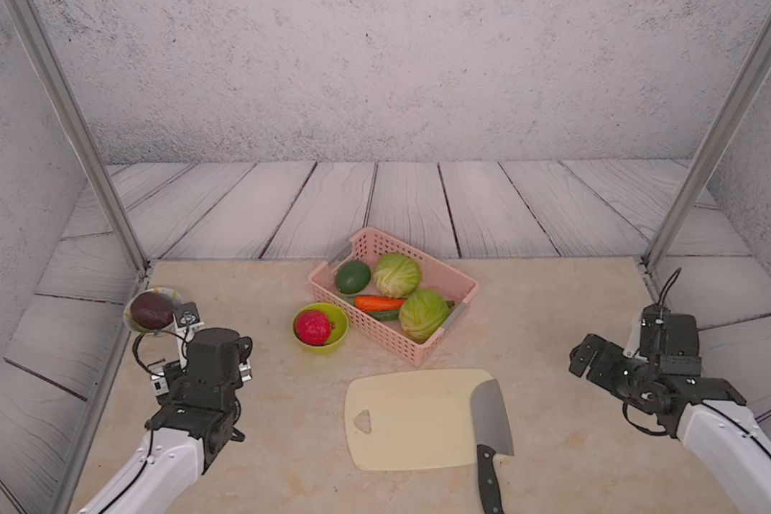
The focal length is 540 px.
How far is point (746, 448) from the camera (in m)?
0.519
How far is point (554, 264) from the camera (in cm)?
124.0
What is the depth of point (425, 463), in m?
0.920
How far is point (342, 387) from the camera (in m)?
1.021
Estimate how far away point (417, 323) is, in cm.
103.5
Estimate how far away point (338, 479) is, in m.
0.911
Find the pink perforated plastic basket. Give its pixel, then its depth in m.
(386, 339), 1.049 m
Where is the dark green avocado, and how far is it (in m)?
(352, 277), 1.145 m
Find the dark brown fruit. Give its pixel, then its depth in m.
(151, 310), 1.065 m
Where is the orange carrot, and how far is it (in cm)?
(364, 303), 111.2 cm
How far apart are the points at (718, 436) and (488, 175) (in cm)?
68.4
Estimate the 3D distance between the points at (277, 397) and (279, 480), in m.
0.160
